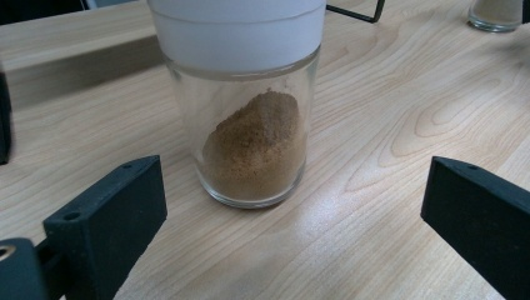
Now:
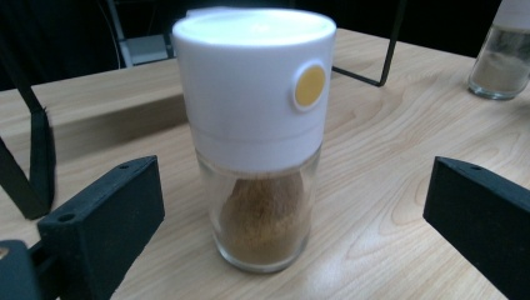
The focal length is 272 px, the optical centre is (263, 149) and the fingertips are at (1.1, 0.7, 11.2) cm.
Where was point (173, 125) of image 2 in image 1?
[146, 67]
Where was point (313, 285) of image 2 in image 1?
[310, 219]
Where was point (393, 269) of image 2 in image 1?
[394, 199]
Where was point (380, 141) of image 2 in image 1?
[376, 76]
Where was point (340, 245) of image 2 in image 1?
[338, 179]
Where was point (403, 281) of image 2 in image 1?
[405, 211]
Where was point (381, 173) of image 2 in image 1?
[379, 106]
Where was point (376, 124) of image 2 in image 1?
[371, 59]
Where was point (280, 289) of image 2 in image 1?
[275, 225]
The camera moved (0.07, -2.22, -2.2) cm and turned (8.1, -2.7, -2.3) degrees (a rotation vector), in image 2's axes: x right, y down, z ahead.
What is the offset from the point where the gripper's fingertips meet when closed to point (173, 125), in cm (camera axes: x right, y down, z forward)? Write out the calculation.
Same point in image 1: (146, 67)
Lens distortion: small
Corrected for the turn = (146, 67) rotated by (-8.1, 2.7, 2.3) degrees = (167, 104)
Shift in y = 104 - 125 = -21 px
Pixels from centre = 104 - 149 = -45 px
Depth = (focal length × move down - pixels from centre × move ahead) / shift = (272 × (-2.22) - (-45) × (-2.2)) / (-21) = (-603.84 - 99) / (-21) = -702.84 / (-21) = 33.5 cm
Right of the camera = (x - centre x) × depth / focal length = (173 - 263) × 33.5 / 272 = -11.1 cm
Down from the camera = (y - centre y) × depth / focal length = (125 - 149) × 33.5 / 272 = -3.0 cm
From the fingertips = (right, down, depth) - fingertips = (-11.1, -3.0, 33.5) - (1.1, 0.7, 11.2) = (-12.2, -3.7, 22.3) cm
If I closed now, would that point be between the fingertips? no
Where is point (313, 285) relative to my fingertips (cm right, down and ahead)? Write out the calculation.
Same point in image 1: (310, 219)
Lens distortion: small
Corrected for the turn = (310, 219) rotated by (-8.1, 2.7, 2.3) degrees = (322, 265)
Shift in y = 265 - 285 = -20 px
Pixels from centre = 265 - 149 = 116 px
Depth = (focal length × move down - pixels from centre × move ahead) / shift = (272 × (-2.22) - 116 × (-2.2)) / (-20) = (-603.84 - (-255.2)) / (-20) = -348.64 / (-20) = 17.4 cm
Right of the camera = (x - centre x) × depth / focal length = (313 - 263) × 17.4 / 272 = 3.2 cm
Down from the camera = (y - centre y) × depth / focal length = (285 - 149) × 17.4 / 272 = 8.7 cm
From the fingertips = (right, down, depth) - fingertips = (3.2, 8.7, 17.4) - (1.1, 0.7, 11.2) = (2.1, 8.0, 6.2) cm
If I closed now, would that point be between the fingertips? no
